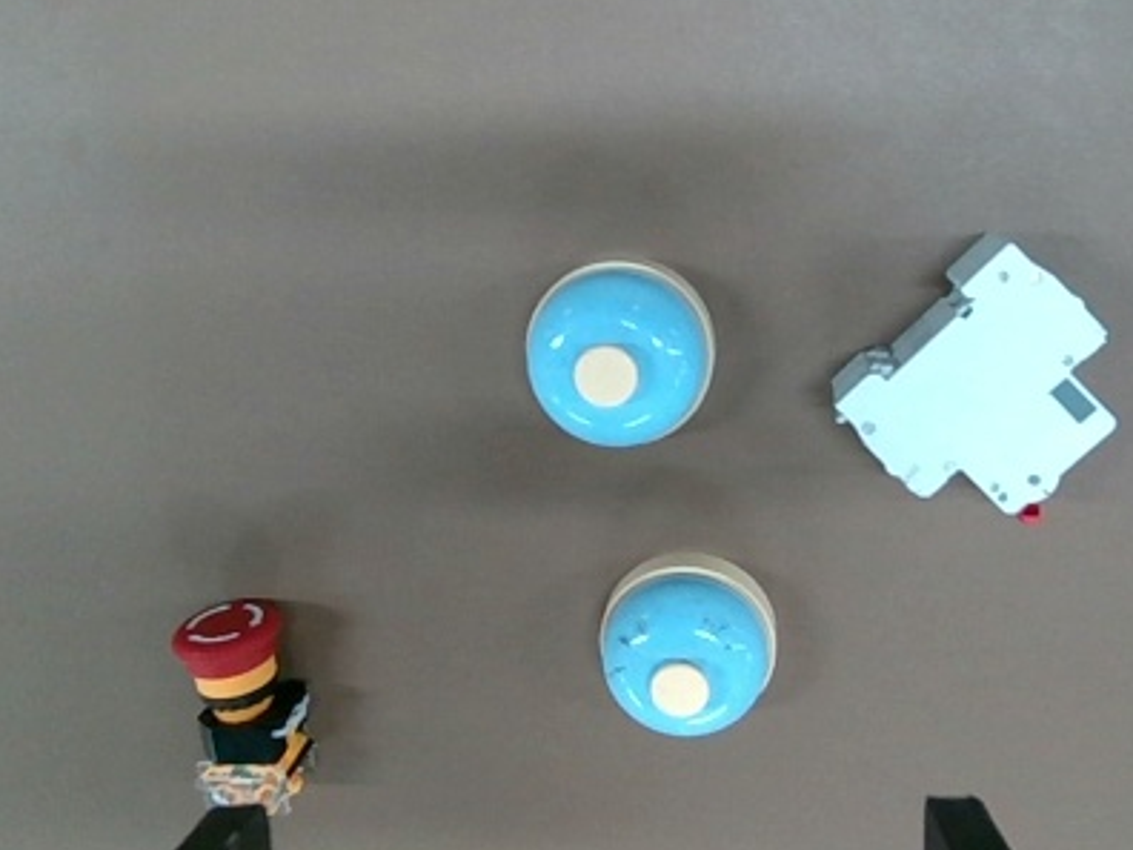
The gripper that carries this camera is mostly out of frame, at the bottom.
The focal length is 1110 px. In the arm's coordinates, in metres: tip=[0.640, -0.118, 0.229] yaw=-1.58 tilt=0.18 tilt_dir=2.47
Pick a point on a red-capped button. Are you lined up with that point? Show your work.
Red-capped button: pixel (227, 639)
Going straight down, the gripper lands at: (706, 417)
Error right in the picture ~ -0.172 m
Error up in the picture ~ -0.080 m
Picture right, in the arm's axes = (cos(yaw), sin(yaw)) = (cos(-1.58), sin(-1.58)) = (-0.009, -1.000)
Picture up, in the arm's axes = (-sin(yaw), cos(yaw)) = (1.000, -0.009)
Move = error right * picture right + error up * picture up = -0.172 * (-0.009, -1.000) + (-0.080) * (1.000, -0.009) = (-0.078, 0.173) m
Goal = tip + move = (0.640, -0.118) + (-0.078, 0.173) = (0.562, 0.055) m
Length of the move = sqrt((-0.078)**2 + 0.173**2) = 0.190 m
Lined up (within 0.02 m)? 0.190 >= 0.02, so no
